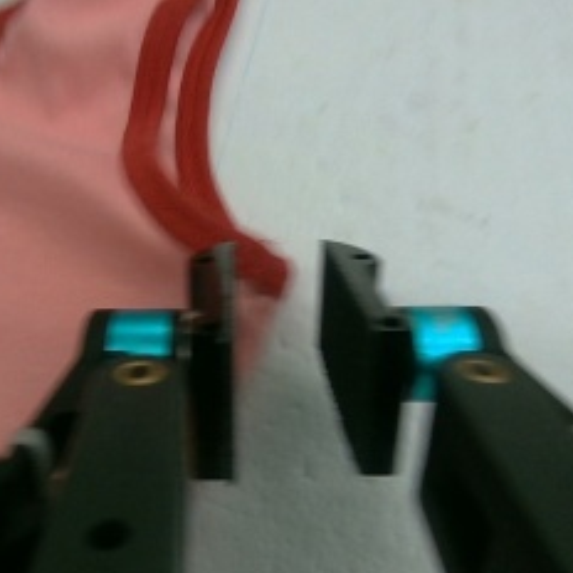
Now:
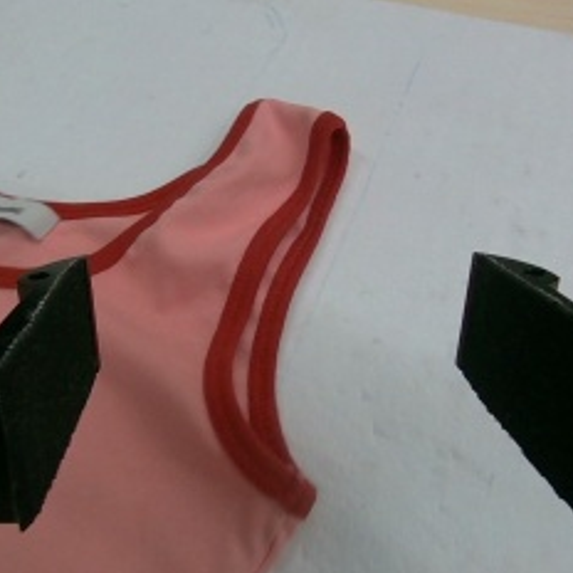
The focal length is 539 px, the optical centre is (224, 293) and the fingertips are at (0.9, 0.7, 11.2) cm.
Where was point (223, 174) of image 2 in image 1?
out of view
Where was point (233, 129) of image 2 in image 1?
out of view
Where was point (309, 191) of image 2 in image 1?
out of view
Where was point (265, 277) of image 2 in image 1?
[176, 60]
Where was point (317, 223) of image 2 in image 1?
[228, 1]
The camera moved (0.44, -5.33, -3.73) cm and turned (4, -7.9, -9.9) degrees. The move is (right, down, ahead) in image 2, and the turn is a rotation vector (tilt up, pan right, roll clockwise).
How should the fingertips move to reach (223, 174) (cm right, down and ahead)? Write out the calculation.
Same point in image 1: out of view, so can't triangulate
Depth by eye ~ 22.6 cm
Right of the camera = (x - centre x) * depth / focal length = (223 - 224) * 22.6 / 539 = 0.0 cm
Down from the camera = (y - centre y) * depth / focal length = (174 - 293) * 22.6 / 539 = -5.0 cm
From the fingertips = (right, down, depth) - fingertips = (0.0, -5.0, 22.6) - (0.9, 0.7, 11.2) = (-0.9, -5.7, 11.4) cm
Would the fingertips close on that exact spot? no
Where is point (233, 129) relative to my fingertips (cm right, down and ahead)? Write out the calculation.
Same point in image 1: out of view, so can't triangulate
Depth by eye ~ 23.7 cm
Right of the camera = (x - centre x) * depth / focal length = (233 - 224) * 23.7 / 539 = 0.4 cm
Down from the camera = (y - centre y) * depth / focal length = (129 - 293) * 23.7 / 539 = -7.2 cm
From the fingertips = (right, down, depth) - fingertips = (0.4, -7.2, 23.7) - (0.9, 0.7, 11.2) = (-0.5, -7.9, 12.5) cm
Would the fingertips close on that exact spot? no
